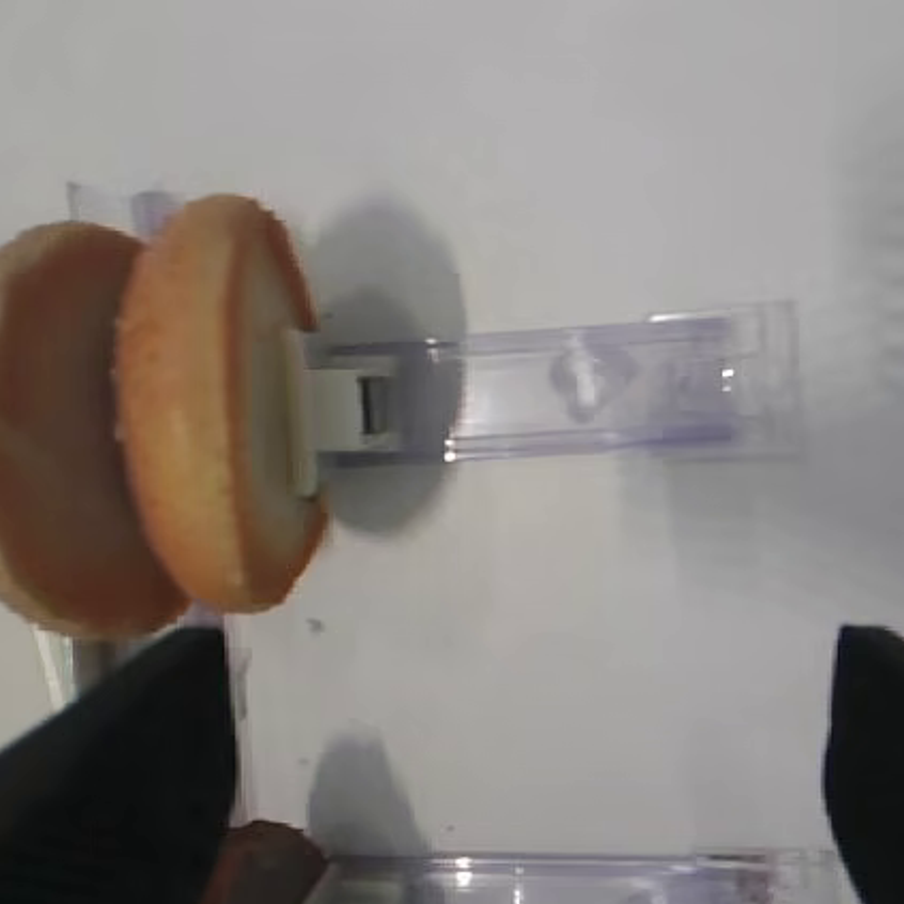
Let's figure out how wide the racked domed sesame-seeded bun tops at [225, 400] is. 3.9 cm
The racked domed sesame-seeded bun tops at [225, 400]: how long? 8.4 cm
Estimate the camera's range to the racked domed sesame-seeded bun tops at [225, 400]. 19.5 cm
